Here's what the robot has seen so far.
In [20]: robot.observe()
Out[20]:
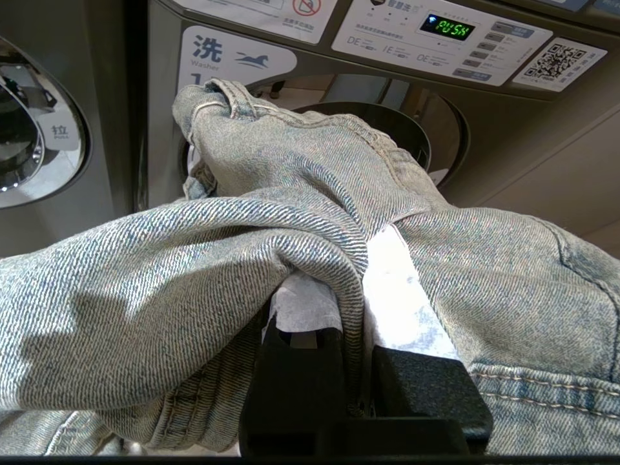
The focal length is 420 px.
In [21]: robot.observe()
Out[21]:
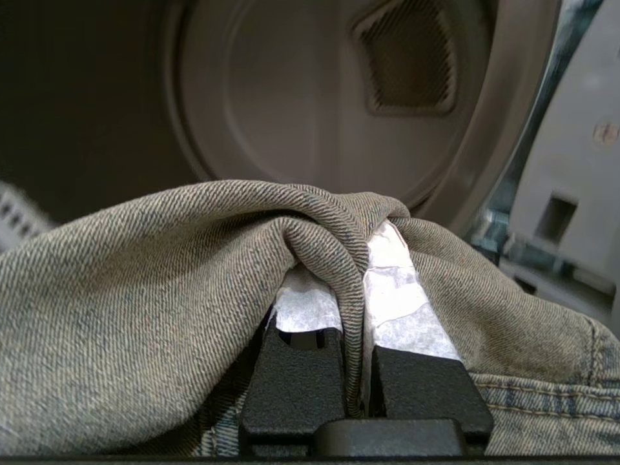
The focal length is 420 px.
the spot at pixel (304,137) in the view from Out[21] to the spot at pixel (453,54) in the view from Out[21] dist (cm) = 30.8
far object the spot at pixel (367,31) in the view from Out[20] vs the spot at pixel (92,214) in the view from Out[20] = spot at pixel (92,214) in the view from Out[20]
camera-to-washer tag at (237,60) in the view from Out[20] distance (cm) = 56.3
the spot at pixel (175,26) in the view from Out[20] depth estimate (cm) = 51.9
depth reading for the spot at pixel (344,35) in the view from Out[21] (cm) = 78.9
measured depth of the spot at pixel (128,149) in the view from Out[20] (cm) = 79.6
